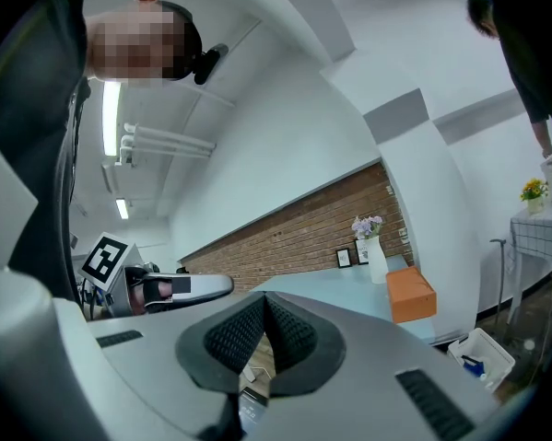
<question>Using depth, how far is the spot at (186,266) from the spot at (198,121), in feet?</question>
<answer>roughly 12.8 ft</answer>
<question>Between the red brick wall at (288,228) and the spot at (251,274), which is further from where the shot was taken? (Use 'can't see it' if it's out of view.)</question>
<answer>The spot at (251,274) lies farther out.</answer>
<question>Camera distance of the tall white vase, in feet? (Use 'can't see it' if it's out of view.)</question>
<answer>The tall white vase sits about 2.0 ft away.</answer>
<question>What depth does the camera see the spot at (328,180) at, in feet?</question>
<answer>Maybe 3.3 ft.</answer>
